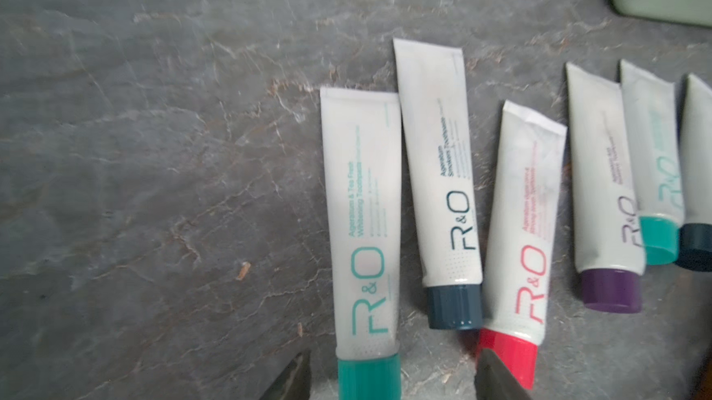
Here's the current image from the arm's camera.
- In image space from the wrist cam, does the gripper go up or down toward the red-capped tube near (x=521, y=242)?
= up
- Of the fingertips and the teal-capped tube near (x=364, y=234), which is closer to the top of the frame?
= the teal-capped tube near (x=364, y=234)
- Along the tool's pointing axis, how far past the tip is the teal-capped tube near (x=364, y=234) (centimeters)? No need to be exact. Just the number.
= 5
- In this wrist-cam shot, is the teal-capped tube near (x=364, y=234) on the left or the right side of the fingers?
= left
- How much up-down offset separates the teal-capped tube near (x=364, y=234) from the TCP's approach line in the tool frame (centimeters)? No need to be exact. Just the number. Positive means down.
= -2
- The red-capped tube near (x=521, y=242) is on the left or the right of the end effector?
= right
